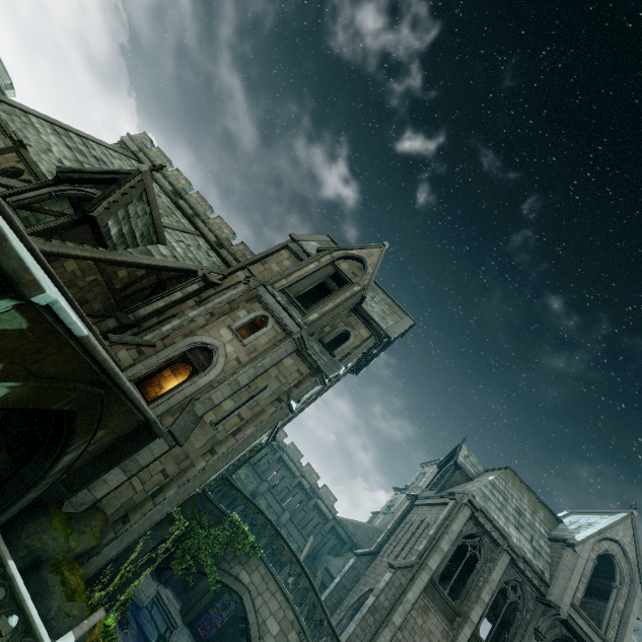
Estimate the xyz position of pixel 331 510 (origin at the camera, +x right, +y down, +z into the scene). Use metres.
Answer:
(1.11, 21.00, 36.04)

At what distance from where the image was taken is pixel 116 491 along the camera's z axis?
1260 centimetres

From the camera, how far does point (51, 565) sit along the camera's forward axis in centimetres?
968

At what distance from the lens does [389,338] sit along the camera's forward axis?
67.5 ft

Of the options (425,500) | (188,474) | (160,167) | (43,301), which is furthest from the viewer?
(425,500)

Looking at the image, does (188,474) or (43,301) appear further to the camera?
(188,474)

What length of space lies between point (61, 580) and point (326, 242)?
22719 millimetres

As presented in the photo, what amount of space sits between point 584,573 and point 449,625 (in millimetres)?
9619

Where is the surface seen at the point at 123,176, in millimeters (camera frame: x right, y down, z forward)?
(-8990, -6543, 14693)

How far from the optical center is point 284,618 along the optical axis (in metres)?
14.5

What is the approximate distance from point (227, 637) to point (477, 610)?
19.8 m

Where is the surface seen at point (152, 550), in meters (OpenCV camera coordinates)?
(-6.81, 9.27, 13.16)

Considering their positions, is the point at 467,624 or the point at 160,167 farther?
the point at 467,624

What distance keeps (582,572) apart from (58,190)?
35.7 metres

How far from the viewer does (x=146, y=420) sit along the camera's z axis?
11.1 metres

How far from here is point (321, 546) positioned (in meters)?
34.5

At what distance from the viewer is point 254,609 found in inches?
563

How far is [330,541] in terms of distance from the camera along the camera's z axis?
115 feet

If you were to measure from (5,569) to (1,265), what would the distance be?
843 cm

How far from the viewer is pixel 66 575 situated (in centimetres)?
976

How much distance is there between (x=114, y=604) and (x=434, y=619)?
53.8 feet

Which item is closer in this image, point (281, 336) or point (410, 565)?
point (281, 336)

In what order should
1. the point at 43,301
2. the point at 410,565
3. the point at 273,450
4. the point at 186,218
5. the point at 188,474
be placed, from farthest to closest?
1. the point at 273,450
2. the point at 186,218
3. the point at 410,565
4. the point at 188,474
5. the point at 43,301
